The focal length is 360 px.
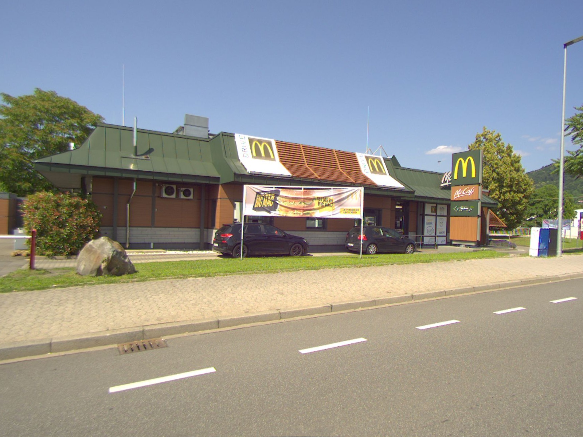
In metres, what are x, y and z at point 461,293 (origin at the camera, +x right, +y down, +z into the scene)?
(3.66, 1.55, 7.58)

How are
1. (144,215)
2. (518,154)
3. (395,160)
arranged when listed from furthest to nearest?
(518,154) > (395,160) > (144,215)

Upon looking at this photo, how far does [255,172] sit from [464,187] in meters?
10.0

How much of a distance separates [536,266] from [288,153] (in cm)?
1132

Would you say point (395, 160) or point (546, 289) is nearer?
point (546, 289)

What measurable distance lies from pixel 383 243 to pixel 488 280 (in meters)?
9.97

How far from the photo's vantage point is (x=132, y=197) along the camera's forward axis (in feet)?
53.9

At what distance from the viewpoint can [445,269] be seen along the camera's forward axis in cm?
995

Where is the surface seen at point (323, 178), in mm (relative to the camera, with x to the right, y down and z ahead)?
(1517, -1833, 17063)

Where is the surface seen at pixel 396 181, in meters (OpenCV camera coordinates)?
(5.82, -1.95, 19.64)

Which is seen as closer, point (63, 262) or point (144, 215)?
point (63, 262)

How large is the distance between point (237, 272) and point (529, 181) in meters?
42.2

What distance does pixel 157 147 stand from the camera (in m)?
16.6

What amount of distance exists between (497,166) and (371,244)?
2886 cm

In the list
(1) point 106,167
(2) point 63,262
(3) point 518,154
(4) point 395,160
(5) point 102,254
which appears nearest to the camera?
(5) point 102,254

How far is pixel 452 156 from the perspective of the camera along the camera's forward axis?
17674 mm

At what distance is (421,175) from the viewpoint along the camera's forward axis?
25.4 metres

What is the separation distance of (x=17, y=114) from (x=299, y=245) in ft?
130

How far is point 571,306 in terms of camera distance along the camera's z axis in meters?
6.42

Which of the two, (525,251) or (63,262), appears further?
(525,251)

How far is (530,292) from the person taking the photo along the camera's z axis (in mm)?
7688

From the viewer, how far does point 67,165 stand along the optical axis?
13685mm

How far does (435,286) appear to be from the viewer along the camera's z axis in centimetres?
780
